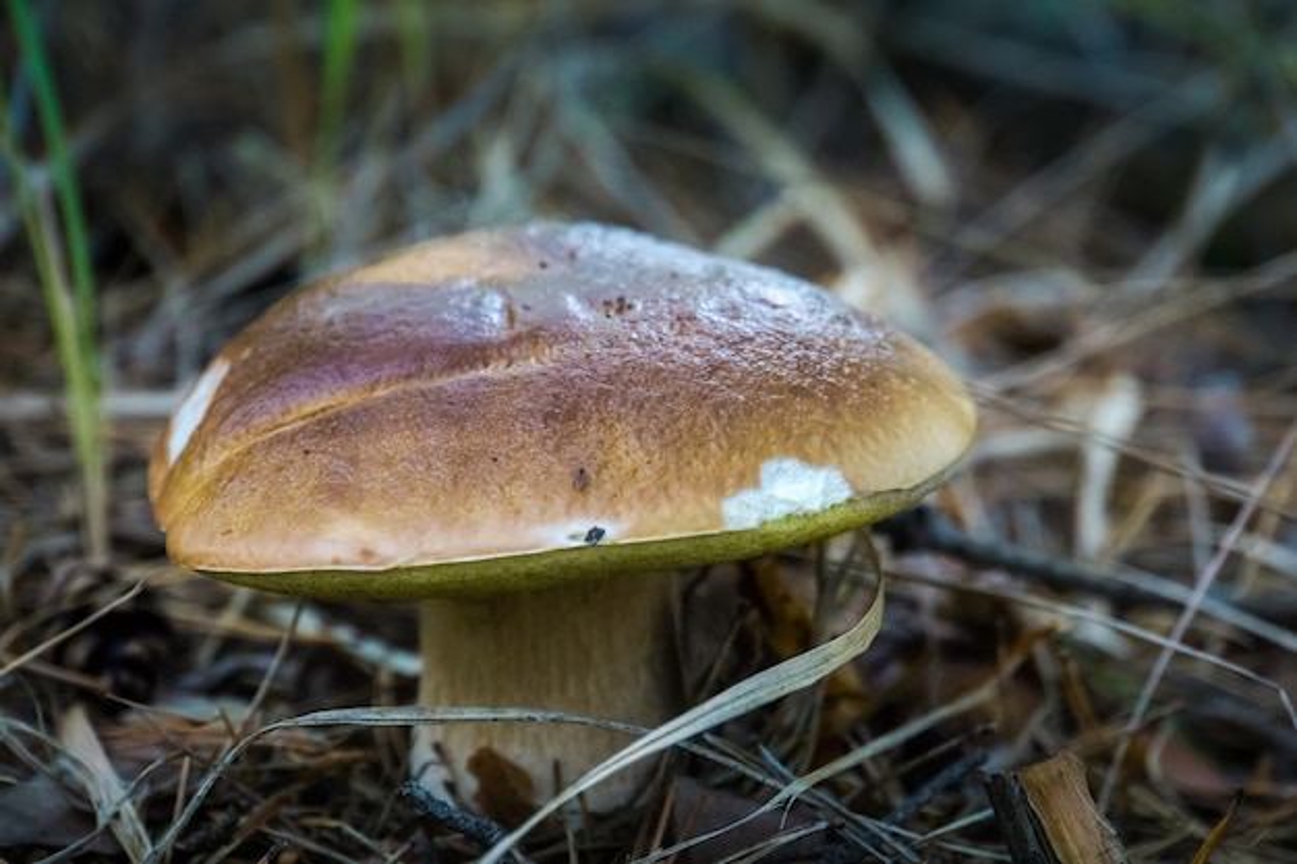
Depth to the mushroom stem at [548, 676], please.
1) 6 inches
2) 11 inches
=> 2
In this picture, how far from the camera is the porcini mushroom?
1) 6 inches
2) 3 inches
3) 15 inches
4) 9 inches
=> 4
How long is the porcini mushroom in actual size?
1) 10 inches
2) 5 inches
=> 2
How long would a straight line from the twig at [452, 817] to the porcini mushroom at [541, 467] be?
1) 1 inch
2) 2 inches
=> 2
what depth is the twig at [452, 817] at
1) 5 inches
2) 2 inches
3) 10 inches
=> 3
